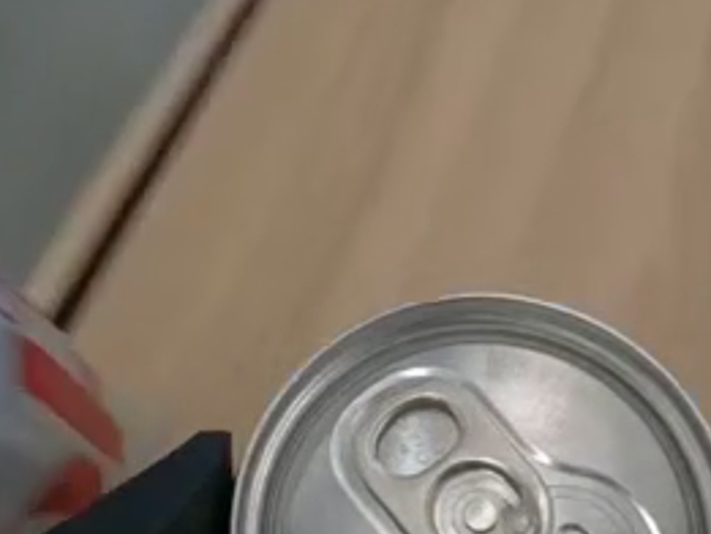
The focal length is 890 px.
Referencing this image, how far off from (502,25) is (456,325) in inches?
9.04

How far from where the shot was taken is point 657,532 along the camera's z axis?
92mm

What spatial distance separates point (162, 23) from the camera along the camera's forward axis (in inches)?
62.04

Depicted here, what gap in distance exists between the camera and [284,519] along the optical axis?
0.316 ft

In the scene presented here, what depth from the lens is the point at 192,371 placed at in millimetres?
260

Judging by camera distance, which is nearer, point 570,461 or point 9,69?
point 570,461

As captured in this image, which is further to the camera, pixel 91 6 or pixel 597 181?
pixel 91 6

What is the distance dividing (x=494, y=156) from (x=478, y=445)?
197 mm

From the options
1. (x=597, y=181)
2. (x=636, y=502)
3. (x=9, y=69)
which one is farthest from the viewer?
(x=9, y=69)

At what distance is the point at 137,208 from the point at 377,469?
218mm

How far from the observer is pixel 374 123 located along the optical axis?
0.299 m

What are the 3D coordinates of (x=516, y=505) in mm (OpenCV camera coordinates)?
(18, 26, 95)

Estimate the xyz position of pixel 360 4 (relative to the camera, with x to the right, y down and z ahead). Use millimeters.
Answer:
(3, -95, 327)

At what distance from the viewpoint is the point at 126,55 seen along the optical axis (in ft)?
5.067

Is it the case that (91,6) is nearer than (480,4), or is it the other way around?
(480,4)

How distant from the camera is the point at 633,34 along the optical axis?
0.304 meters

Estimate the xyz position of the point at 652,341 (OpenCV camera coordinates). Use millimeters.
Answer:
(84, 21, 243)

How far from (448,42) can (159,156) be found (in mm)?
108

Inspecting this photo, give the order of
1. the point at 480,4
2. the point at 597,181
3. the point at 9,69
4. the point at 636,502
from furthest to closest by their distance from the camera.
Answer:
the point at 9,69 → the point at 480,4 → the point at 597,181 → the point at 636,502

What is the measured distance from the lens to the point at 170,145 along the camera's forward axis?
0.311 meters

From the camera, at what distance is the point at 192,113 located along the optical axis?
0.316m
